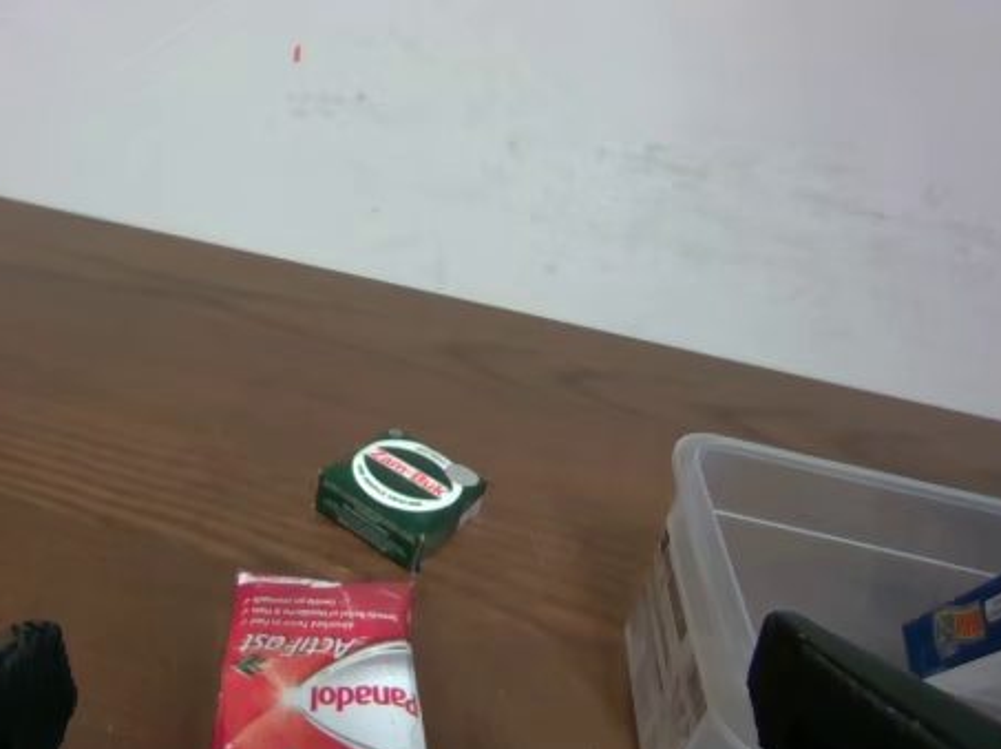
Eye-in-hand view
For a two-finger grasp, how wide is the small green box? Report lengths in millimetres. Format: JSON
Answer:
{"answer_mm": 62}
What's the depth of the small green box in this frame? Report lengths in millimetres. Format: JSON
Answer:
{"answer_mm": 344}
